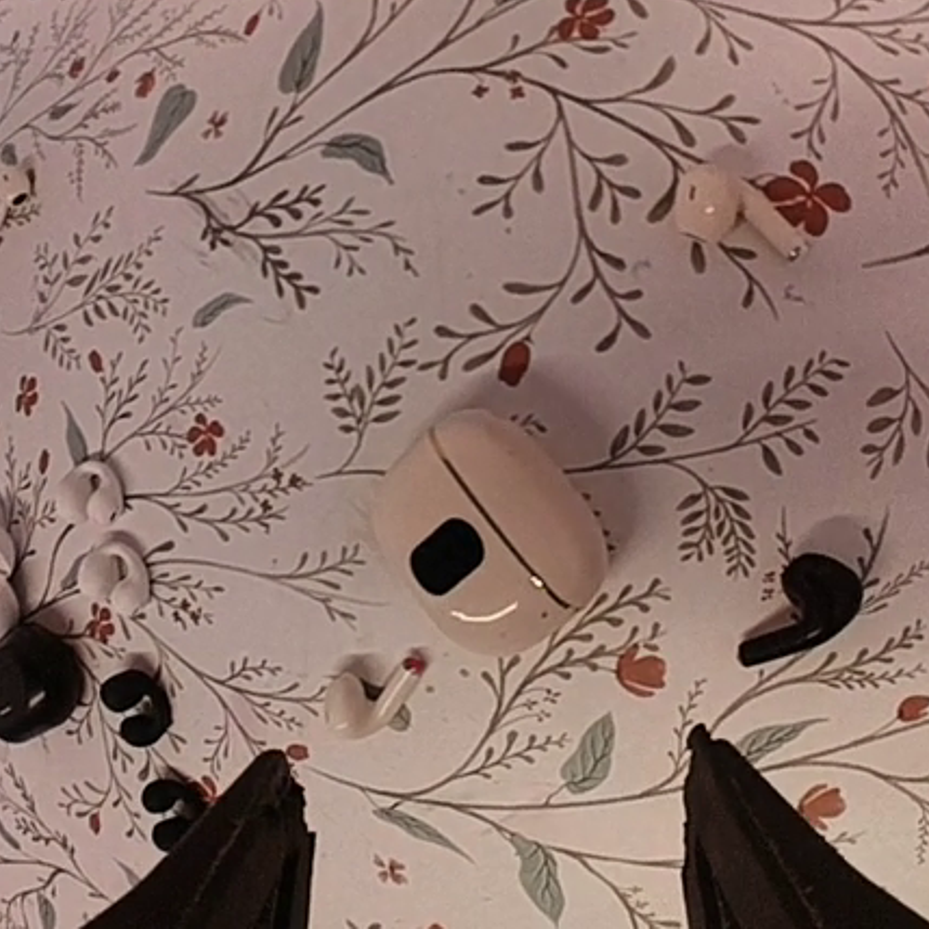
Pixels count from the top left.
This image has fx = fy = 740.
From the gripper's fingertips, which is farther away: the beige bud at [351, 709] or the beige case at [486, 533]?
beige bud
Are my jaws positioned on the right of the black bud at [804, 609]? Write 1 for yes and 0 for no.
0
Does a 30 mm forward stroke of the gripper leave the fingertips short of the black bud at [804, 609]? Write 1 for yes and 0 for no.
1
